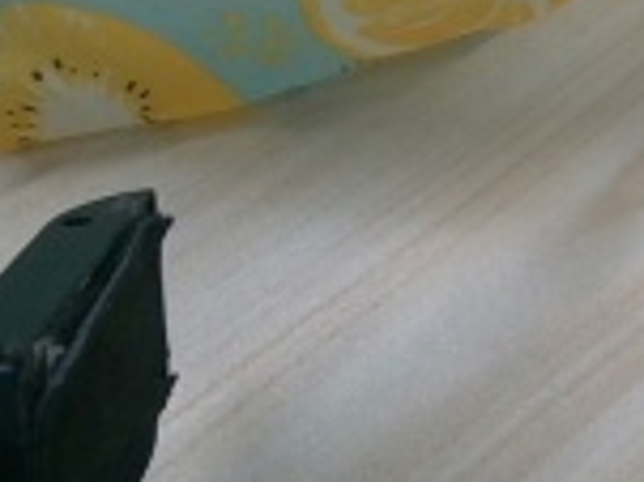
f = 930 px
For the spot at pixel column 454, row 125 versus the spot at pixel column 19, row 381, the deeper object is the spot at pixel column 454, row 125.
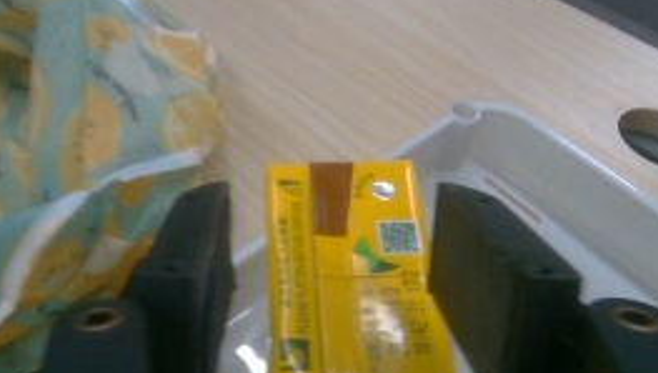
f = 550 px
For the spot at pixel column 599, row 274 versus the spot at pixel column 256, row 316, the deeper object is the spot at pixel column 599, row 274.
